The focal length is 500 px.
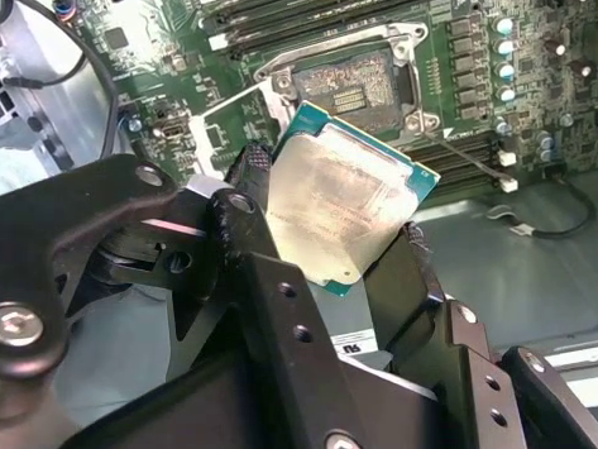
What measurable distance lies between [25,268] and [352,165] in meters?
0.087

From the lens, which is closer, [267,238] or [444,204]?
[267,238]

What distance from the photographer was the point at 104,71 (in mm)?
292

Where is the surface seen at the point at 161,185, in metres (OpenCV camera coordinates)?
(-0.028, -0.008, 0.104)

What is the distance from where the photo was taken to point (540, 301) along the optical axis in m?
0.262

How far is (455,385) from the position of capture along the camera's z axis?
0.092 meters

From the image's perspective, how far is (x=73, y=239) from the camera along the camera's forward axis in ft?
0.263

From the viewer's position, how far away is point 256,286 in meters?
0.084

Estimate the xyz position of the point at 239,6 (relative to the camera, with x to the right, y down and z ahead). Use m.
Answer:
(-0.032, -0.118, 0.276)

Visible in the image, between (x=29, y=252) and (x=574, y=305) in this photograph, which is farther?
(x=574, y=305)

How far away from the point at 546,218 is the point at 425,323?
234 mm

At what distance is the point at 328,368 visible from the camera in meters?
0.074

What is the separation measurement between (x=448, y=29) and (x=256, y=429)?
0.272m

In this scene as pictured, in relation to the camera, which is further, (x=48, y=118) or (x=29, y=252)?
(x=48, y=118)

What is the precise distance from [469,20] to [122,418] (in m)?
0.283

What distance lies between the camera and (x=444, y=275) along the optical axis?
30.0 cm

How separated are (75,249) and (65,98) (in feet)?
0.921

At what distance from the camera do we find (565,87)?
11.92 inches

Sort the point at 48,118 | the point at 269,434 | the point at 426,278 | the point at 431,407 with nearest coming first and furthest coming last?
the point at 269,434 < the point at 431,407 < the point at 426,278 < the point at 48,118

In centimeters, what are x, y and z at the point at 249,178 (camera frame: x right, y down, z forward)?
(-1.3, -1.2, 13.0)

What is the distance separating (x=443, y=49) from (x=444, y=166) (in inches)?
2.95

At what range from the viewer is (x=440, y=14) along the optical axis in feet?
0.923

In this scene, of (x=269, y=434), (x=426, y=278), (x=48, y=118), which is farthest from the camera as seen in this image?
(x=48, y=118)
